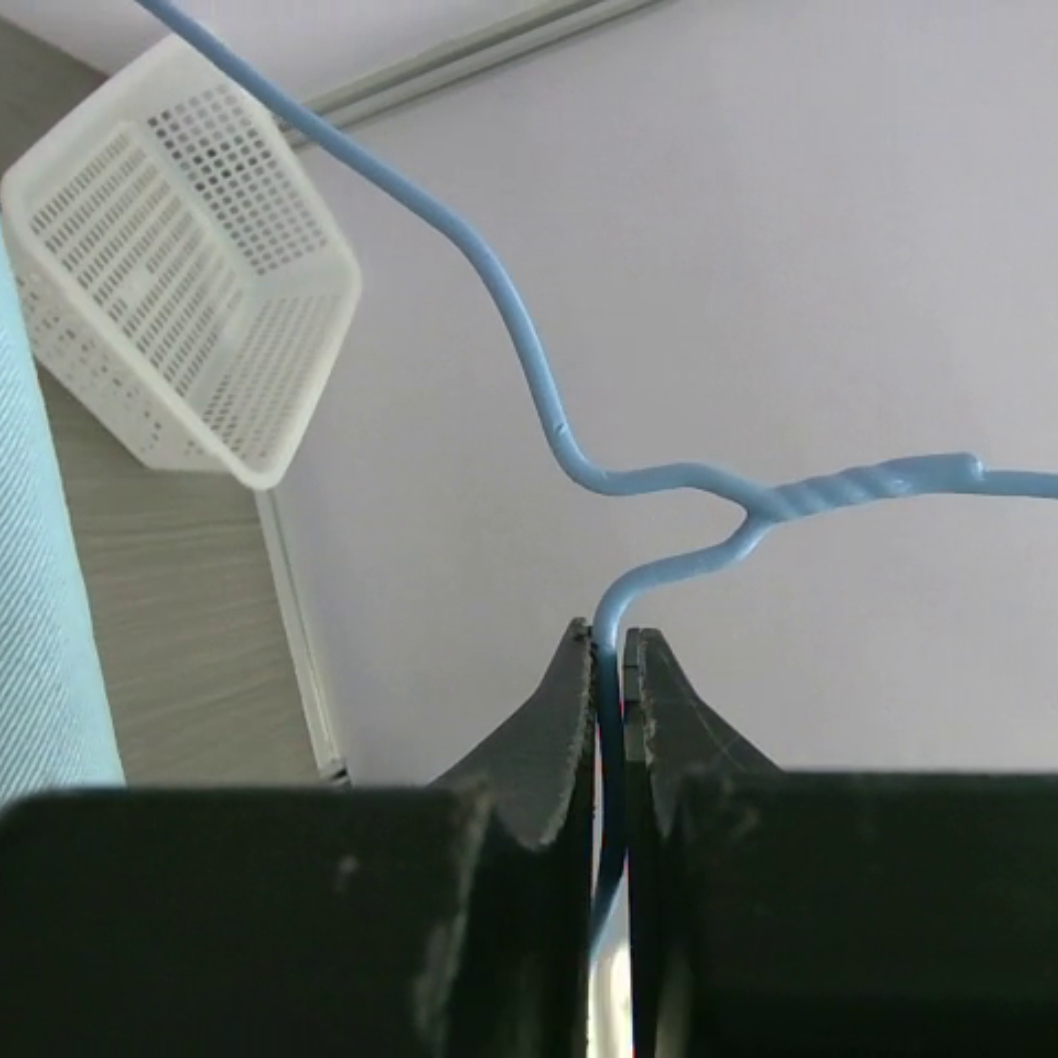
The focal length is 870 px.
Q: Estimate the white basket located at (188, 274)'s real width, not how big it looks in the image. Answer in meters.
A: 0.269 m
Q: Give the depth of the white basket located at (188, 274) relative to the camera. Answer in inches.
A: 31.2 in
